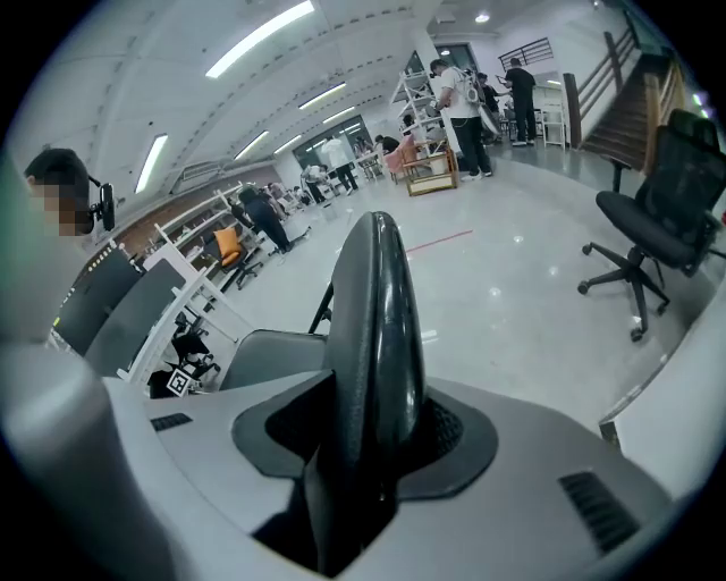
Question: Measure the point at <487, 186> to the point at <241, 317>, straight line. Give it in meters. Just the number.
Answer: 3.031

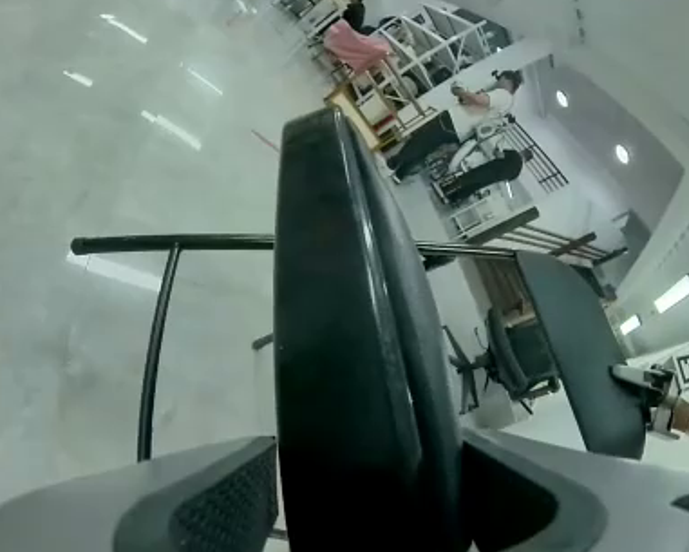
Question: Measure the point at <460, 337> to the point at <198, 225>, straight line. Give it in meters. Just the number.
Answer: 1.938

